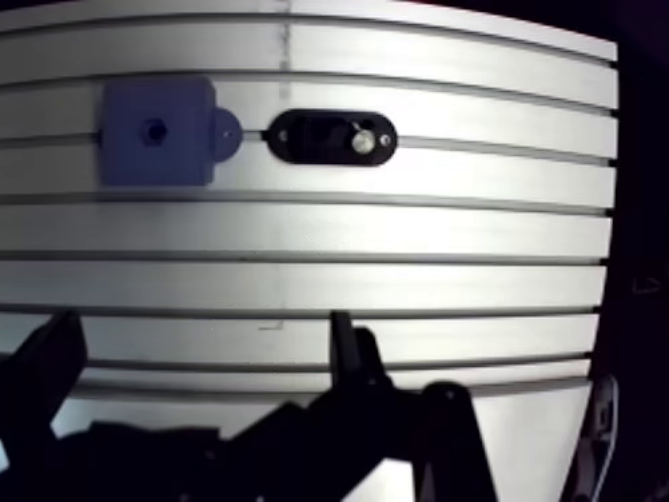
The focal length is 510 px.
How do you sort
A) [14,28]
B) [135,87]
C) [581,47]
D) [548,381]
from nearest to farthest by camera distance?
[135,87]
[14,28]
[581,47]
[548,381]

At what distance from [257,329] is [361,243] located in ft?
0.38

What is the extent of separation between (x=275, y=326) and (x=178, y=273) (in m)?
0.10

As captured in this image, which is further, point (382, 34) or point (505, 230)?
point (505, 230)

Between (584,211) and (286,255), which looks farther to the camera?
(584,211)

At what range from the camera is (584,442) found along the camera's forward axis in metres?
0.50

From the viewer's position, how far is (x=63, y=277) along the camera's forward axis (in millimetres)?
402

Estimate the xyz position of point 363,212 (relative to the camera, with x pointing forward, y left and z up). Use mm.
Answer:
(428, -25, 32)

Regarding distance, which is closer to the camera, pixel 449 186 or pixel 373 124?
pixel 373 124

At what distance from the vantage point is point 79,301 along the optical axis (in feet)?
1.34

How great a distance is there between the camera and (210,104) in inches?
13.71

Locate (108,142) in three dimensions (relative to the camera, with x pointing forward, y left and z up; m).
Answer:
(0.323, 0.154, 0.076)

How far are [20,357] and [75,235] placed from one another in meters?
0.30

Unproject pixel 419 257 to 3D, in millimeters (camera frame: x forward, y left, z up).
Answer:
(447, -75, -5)

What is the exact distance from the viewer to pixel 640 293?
158.3 centimetres

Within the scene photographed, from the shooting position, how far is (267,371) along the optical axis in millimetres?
444

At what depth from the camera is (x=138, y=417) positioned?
0.42 m

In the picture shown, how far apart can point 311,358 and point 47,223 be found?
26.2 cm

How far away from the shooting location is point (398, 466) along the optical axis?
1.535 feet

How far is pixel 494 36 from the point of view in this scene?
0.42 metres

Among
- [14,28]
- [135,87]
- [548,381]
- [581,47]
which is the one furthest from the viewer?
[548,381]

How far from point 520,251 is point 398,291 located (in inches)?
4.81

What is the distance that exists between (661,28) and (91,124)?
1.27m
